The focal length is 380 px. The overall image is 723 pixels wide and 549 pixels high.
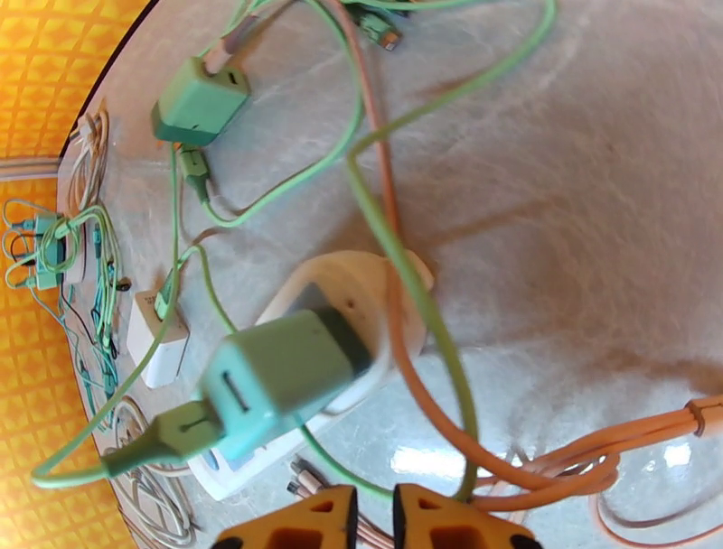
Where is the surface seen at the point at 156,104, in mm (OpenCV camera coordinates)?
(-120, -105, 161)

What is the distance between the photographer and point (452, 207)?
131mm

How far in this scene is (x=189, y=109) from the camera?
160 mm

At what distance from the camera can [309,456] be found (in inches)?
7.40

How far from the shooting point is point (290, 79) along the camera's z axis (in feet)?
0.531

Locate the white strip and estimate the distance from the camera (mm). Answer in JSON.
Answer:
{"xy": [361, 280], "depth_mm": 125}

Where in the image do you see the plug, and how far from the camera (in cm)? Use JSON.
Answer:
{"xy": [285, 378], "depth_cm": 9.6}

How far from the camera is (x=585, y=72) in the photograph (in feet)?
0.316

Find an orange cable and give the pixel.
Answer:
[425, 406]

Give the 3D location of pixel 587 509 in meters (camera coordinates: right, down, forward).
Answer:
(0.085, 0.085, 0.114)

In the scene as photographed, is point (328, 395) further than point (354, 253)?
No

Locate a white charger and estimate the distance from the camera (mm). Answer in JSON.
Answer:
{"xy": [164, 365], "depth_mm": 232}

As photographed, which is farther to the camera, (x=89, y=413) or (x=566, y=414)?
(x=89, y=413)

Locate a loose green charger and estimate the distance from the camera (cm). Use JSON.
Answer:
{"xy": [197, 100], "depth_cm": 15.8}

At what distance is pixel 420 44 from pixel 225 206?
0.439 feet

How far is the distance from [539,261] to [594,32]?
90mm

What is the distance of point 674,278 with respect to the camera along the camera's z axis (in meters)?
0.092

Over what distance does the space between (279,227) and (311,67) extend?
0.081 meters

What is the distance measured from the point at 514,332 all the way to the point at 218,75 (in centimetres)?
18.4

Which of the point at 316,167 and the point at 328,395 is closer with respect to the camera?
the point at 328,395

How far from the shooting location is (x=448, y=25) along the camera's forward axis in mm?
118

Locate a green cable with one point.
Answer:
(407, 280)

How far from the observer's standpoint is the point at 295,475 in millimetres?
196
